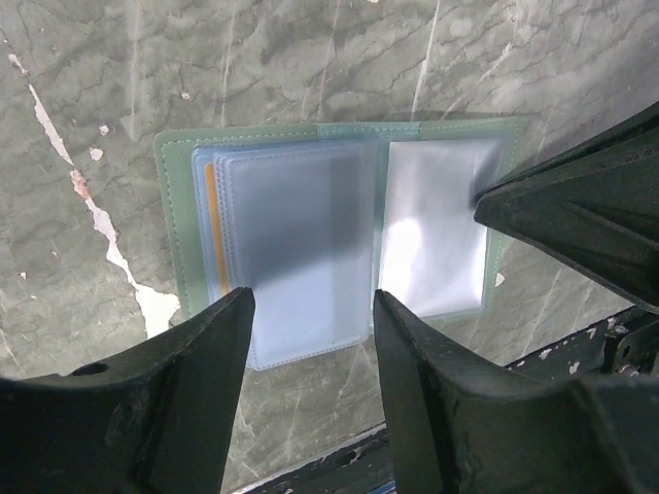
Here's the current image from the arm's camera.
Of the spot at (299,433) and the spot at (72,61), the one in front from the camera's view is the spot at (72,61).
Out of the spot at (48,46) and the spot at (571,220), closest to the camera is the spot at (48,46).
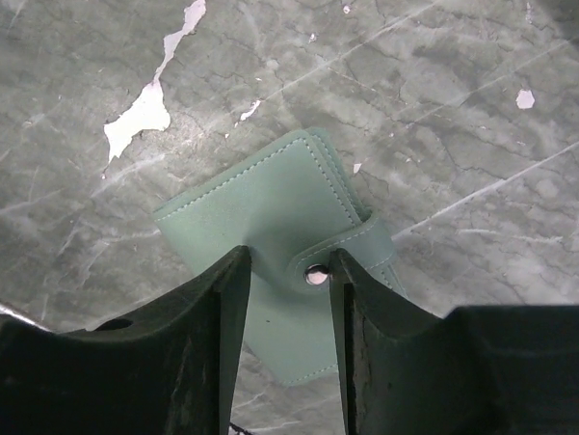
Out of the spot at (436,224) and the spot at (140,14), closest to the camera is the spot at (140,14).
